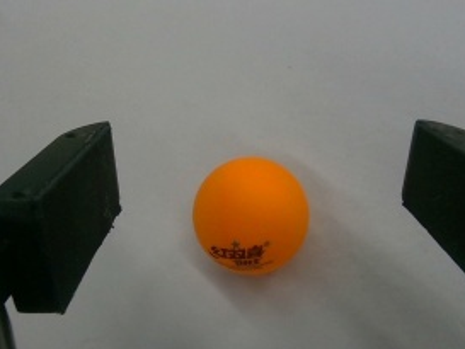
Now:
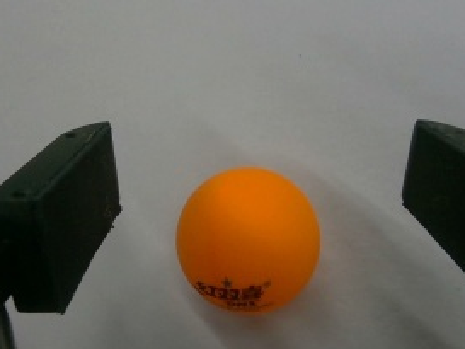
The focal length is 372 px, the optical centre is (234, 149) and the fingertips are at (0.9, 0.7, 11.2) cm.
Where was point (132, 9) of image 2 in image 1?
[139, 30]
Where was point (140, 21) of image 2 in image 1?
[147, 40]
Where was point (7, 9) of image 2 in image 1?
[31, 36]
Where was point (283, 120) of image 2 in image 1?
[280, 122]
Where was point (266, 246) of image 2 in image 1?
[266, 215]
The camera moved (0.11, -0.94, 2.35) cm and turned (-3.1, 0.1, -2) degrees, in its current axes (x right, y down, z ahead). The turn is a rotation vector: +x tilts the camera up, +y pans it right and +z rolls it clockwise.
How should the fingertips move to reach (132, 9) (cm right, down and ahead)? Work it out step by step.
In image 1: (139, 30)
Lens distortion: small
Corrected for the turn = (139, 30) rotated by (3.1, -0.1, 2) degrees = (141, 4)
Shift in x = 141 - 132 = 9 px, too small to triangulate
Depth: about 19.3 cm
Right of the camera = (x - centre x) * depth / focal length = (132 - 234) * 19.3 / 372 = -5.3 cm
Down from the camera = (y - centre y) * depth / focal length = (9 - 149) * 19.3 / 372 = -7.3 cm
From the fingertips = (right, down, depth) - fingertips = (-5.3, -7.3, 19.3) - (0.9, 0.7, 11.2) = (-6.2, -8.0, 8.1) cm
Between the fingers? no
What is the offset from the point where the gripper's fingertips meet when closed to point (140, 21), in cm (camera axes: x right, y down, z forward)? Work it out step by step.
In image 1: (147, 40)
Lens distortion: small
Corrected for the turn = (147, 40) rotated by (3.1, -0.1, 2) degrees = (149, 15)
Shift in x = 149 - 140 = 9 px, too small to triangulate
Depth: about 18.7 cm
Right of the camera = (x - centre x) * depth / focal length = (140 - 234) * 18.7 / 372 = -4.7 cm
Down from the camera = (y - centre y) * depth / focal length = (21 - 149) * 18.7 / 372 = -6.4 cm
From the fingertips = (right, down, depth) - fingertips = (-4.7, -6.4, 18.7) - (0.9, 0.7, 11.2) = (-5.6, -7.1, 7.5) cm
Between the fingers? no
